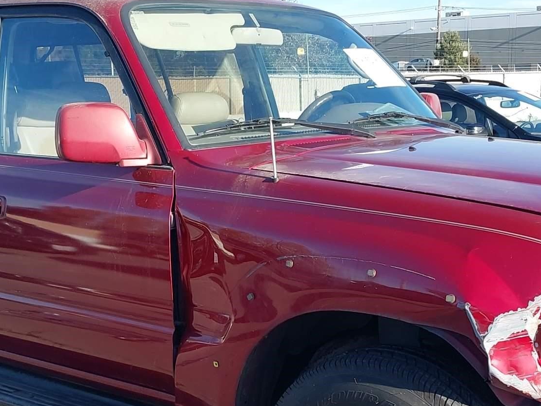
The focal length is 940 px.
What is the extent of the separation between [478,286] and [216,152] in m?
1.22

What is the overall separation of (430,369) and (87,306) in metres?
1.48

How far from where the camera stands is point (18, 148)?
13.0 feet

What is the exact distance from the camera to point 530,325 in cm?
248

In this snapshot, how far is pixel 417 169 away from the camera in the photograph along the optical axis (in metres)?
3.18

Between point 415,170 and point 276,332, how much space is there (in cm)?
72

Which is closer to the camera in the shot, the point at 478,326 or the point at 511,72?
the point at 478,326

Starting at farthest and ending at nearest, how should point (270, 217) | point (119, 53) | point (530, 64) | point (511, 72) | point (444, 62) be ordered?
point (530, 64)
point (444, 62)
point (511, 72)
point (119, 53)
point (270, 217)

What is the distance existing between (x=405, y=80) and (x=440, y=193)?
205 centimetres

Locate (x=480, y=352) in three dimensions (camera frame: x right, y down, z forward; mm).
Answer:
(574, 406, 2536)

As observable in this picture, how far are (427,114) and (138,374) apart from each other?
1840mm

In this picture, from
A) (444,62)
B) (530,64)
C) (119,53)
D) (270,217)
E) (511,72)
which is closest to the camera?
(270,217)

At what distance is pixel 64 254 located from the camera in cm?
361

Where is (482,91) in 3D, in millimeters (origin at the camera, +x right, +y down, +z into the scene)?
(2313, -1204, 10382)

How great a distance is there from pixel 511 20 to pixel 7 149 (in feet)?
232

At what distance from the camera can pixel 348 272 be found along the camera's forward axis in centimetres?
275

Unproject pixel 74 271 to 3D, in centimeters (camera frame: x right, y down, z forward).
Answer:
(-75, 26, 358)

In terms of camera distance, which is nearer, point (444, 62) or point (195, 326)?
point (195, 326)

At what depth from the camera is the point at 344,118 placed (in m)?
3.99

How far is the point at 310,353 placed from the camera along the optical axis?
3226mm

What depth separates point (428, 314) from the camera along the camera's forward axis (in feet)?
8.52

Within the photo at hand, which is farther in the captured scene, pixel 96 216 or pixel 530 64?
pixel 530 64

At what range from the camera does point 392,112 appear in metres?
4.21
